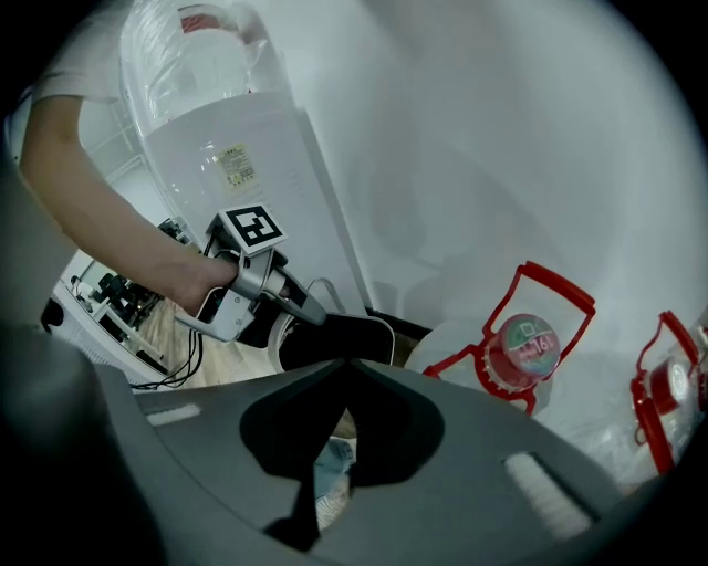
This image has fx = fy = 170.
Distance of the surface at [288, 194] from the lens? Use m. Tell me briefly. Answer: Relative to the camera, the surface at [288, 194] sits at a depth of 0.29 meters.
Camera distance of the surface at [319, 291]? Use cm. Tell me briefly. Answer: The surface at [319, 291] lies at roughly 43 centimeters from the camera.
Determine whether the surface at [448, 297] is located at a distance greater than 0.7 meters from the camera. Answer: no
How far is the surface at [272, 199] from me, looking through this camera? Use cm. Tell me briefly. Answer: Along the camera's viewing axis, the surface at [272, 199] is 28 centimeters out.
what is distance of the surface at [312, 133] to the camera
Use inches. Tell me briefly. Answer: Looking through the camera, the surface at [312, 133] is about 11 inches away.
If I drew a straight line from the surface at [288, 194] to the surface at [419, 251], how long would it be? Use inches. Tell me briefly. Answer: The surface at [419, 251] lies at a distance from the surface at [288, 194] of about 12 inches.
